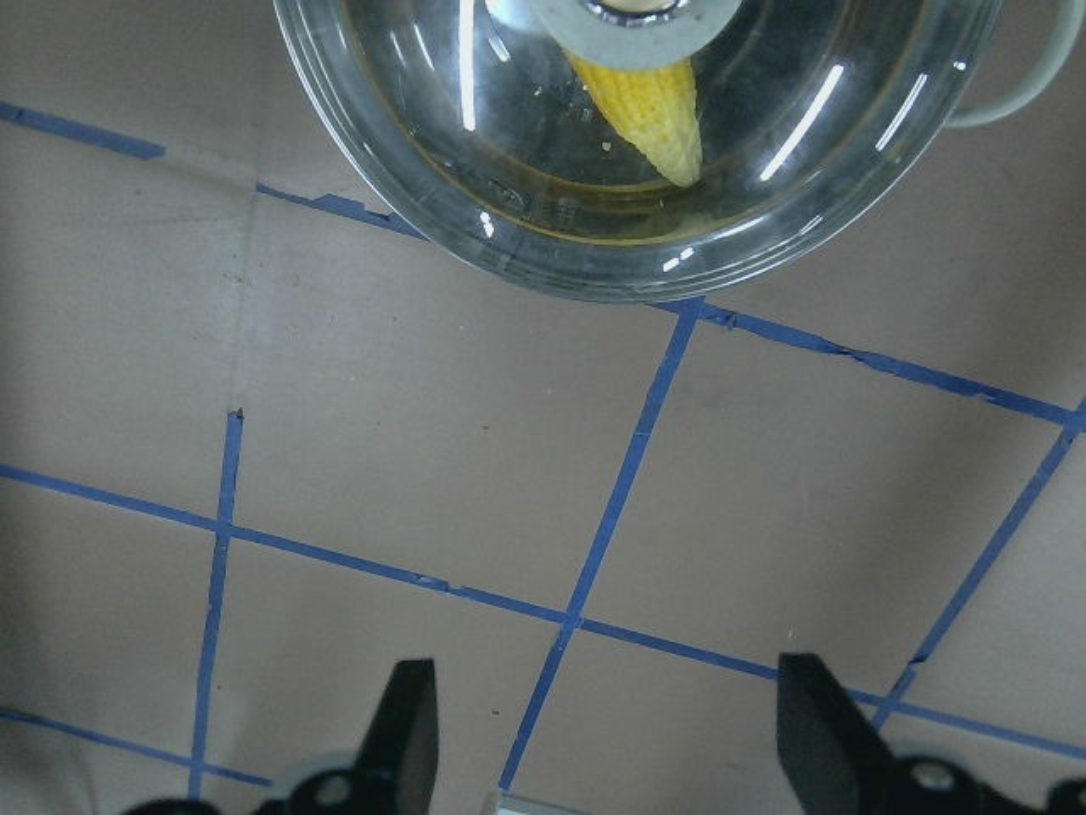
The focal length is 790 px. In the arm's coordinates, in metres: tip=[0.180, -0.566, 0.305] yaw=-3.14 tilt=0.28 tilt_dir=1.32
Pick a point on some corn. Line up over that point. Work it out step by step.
Corn: at (647, 106)
Spot straight below the gripper: (605, 305)
Offset right in the image: about 0.012 m
Offset up in the image: about 0.107 m
Image right, in the arm's axes = (cos(yaw), sin(yaw)) = (cos(-3.14), sin(-3.14)) = (-1.000, -0.002)
Image up, in the arm's axes = (-sin(yaw), cos(yaw)) = (0.002, -1.000)
Move = offset right * image right + offset up * image up = 0.012 * (-1.000, -0.002) + 0.107 * (0.002, -1.000) = (-0.012, -0.107) m
New position = tip + move = (0.180, -0.566) + (-0.012, -0.107) = (0.168, -0.673) m
Distance to move = sqrt((-0.012)^2 + (-0.107)^2) = 0.108 m
Lined up already (within 0.02 m)? 0.108 >= 0.02, so no
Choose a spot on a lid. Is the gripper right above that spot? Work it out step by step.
Lid: at (481, 111)
Spot straight below the gripper: (605, 305)
Offset right in the image: about -0.058 m
Offset up in the image: about 0.104 m
Image right, in the arm's axes = (cos(yaw), sin(yaw)) = (cos(-3.14), sin(-3.14)) = (-1.000, -0.002)
Image up, in the arm's axes = (-sin(yaw), cos(yaw)) = (0.002, -1.000)
Move = offset right * image right + offset up * image up = -0.058 * (-1.000, -0.002) + 0.104 * (0.002, -1.000) = (0.058, -0.104) m
New position = tip + move = (0.180, -0.566) + (0.058, -0.104) = (0.238, -0.670) m
Distance to move = sqrt(0.058^2 + (-0.104)^2) = 0.119 m
Lined up (within 0.02 m)? 0.119 >= 0.02, so no
